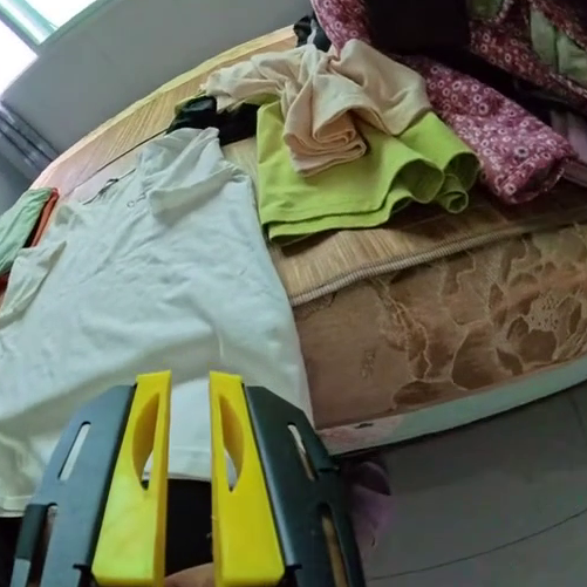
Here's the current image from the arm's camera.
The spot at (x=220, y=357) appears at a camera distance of 26.7cm.
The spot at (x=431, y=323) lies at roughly 27.8cm from the camera.
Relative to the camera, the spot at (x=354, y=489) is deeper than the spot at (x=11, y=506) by 35.3cm.
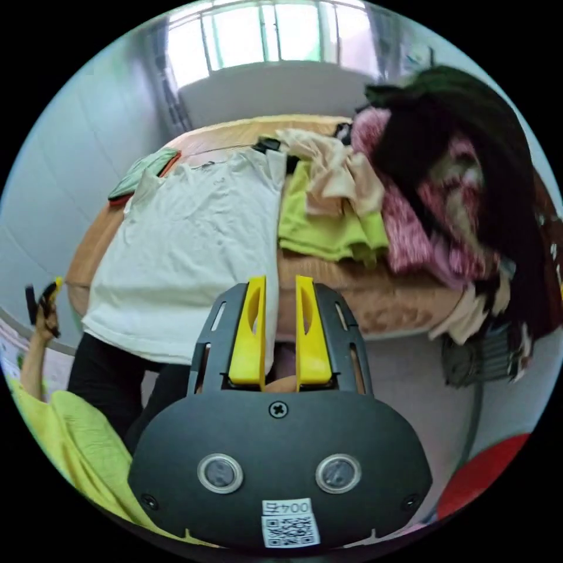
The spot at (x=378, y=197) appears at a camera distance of 29.1cm.
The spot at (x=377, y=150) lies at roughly 28.4cm from the camera.
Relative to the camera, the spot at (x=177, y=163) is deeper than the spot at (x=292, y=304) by 29.5cm.
